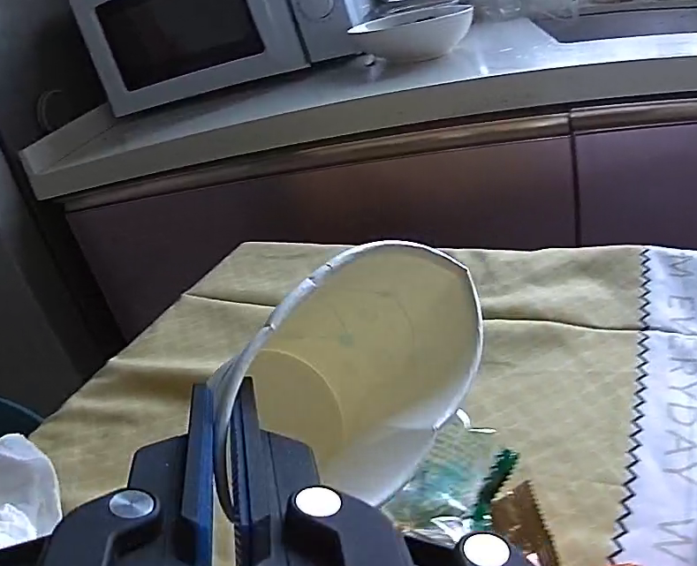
How much farther away does the surface at x=42, y=41 sit than the paper cup seen at x=376, y=362?
60.6 cm
Find the depth of the surface at x=257, y=460.
8.8 cm
How far does the camera sit from the surface at x=148, y=250?
75.5 cm
Compute the depth of the surface at x=548, y=253 in camera coordinates.
37.7 cm
Taking depth into account, what's the distance between the surface at x=579, y=363 and the surface at x=197, y=131?
53.6 cm
Is the surface at x=197, y=131 nearer to the camera than the surface at x=2, y=415, or the other way round?
the surface at x=2, y=415
The surface at x=579, y=363 — depth?
29.3 cm
I need the actual distance from the paper cup seen at x=376, y=362 to the surface at x=42, y=41, not the on-screen one.
91.3 cm
